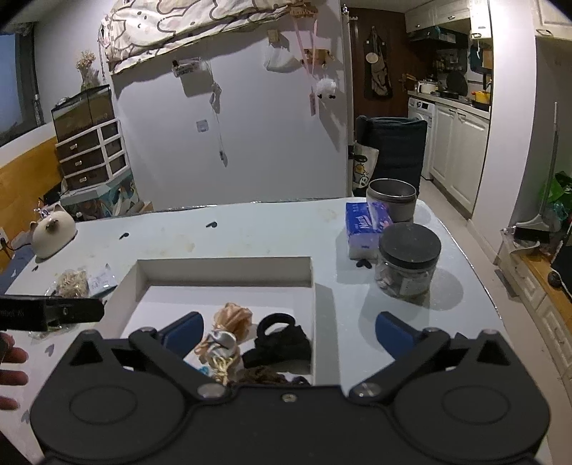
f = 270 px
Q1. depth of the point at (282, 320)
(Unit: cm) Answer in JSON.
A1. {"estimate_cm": 34.2}

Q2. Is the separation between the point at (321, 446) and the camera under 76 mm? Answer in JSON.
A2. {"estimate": true}

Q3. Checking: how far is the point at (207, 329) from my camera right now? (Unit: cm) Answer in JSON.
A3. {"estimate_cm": 35.7}

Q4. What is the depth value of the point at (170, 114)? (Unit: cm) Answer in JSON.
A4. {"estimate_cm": 106.7}

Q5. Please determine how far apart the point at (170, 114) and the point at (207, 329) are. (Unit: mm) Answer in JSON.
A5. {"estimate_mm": 1134}

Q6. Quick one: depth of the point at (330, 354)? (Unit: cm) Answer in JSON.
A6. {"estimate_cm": 31.5}

